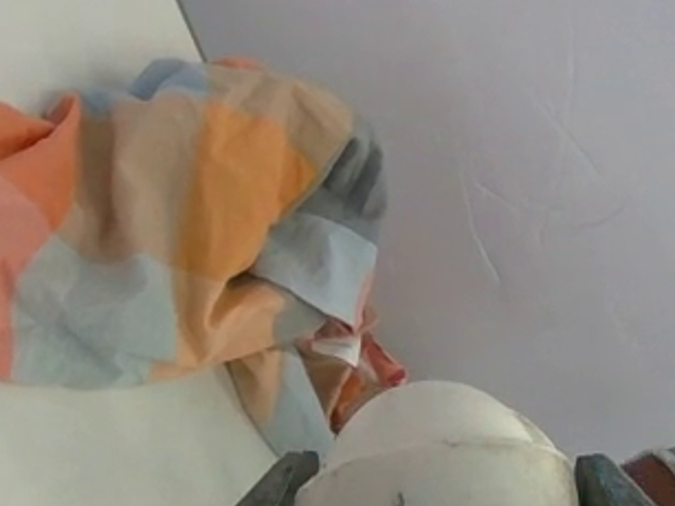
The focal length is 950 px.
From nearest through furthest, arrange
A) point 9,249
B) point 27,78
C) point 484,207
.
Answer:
1. point 9,249
2. point 27,78
3. point 484,207

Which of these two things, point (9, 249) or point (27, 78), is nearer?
point (9, 249)

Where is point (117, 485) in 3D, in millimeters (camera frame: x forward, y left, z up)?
(554, 124, -134)

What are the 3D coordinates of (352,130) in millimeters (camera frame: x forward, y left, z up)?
(631, -12, 78)

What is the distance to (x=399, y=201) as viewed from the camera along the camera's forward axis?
2.794 ft

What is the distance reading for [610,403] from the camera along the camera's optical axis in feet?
2.75

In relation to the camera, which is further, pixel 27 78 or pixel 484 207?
pixel 484 207

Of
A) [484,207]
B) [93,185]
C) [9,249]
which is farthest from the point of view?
[484,207]

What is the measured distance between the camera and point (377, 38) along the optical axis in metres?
0.82

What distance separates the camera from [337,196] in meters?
0.65

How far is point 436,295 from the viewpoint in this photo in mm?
867

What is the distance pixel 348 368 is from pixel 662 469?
49.3 cm

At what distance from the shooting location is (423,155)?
2.732 feet

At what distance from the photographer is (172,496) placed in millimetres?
589

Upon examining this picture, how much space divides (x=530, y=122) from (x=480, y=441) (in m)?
0.71

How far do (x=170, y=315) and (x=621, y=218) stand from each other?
0.41 m

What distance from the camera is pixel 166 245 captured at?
56.6cm

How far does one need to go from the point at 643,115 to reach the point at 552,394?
266 mm

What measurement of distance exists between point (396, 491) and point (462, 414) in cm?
1.9

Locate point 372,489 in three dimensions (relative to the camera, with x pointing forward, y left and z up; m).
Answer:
(0.110, -0.004, -0.028)

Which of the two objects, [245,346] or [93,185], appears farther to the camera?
[245,346]

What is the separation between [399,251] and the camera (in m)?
0.86

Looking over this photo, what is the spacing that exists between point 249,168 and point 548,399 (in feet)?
1.36
